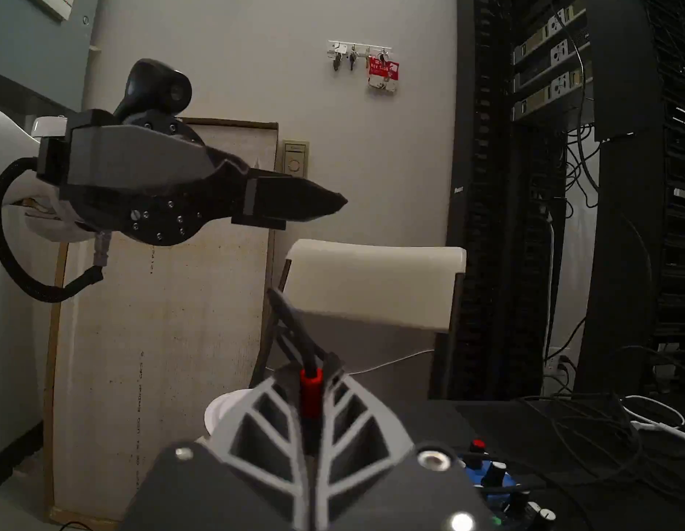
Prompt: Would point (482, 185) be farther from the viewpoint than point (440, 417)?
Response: yes

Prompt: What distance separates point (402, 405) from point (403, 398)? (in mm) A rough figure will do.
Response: 917

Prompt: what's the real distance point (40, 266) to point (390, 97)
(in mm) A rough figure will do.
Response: 1343

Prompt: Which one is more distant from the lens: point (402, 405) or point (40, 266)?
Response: point (40, 266)

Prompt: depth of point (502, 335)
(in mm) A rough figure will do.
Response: 1117

